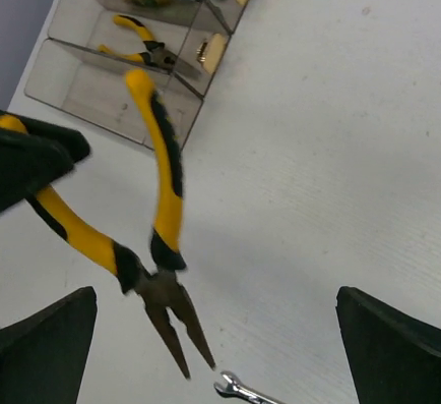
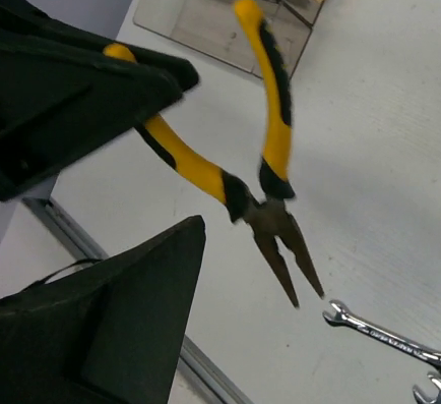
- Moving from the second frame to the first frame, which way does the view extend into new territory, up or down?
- up
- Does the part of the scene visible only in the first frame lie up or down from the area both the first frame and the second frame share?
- up
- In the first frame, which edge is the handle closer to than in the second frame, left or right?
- left
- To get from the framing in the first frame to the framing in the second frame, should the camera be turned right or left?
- left
